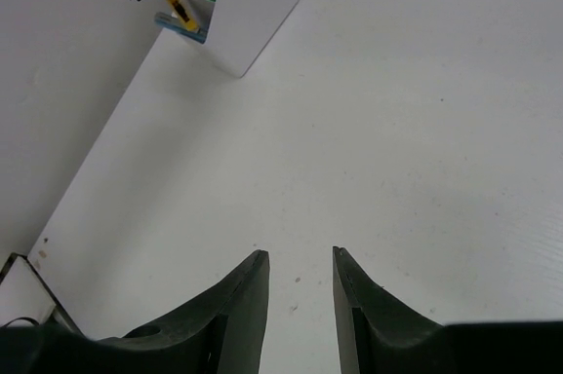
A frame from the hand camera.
The remaining forward travel before the fingers are even with the white partitioned box at (257, 0) is 429 millimeters.
Aligning the TCP with the white partitioned box at (257, 0) requires a shift to the left.
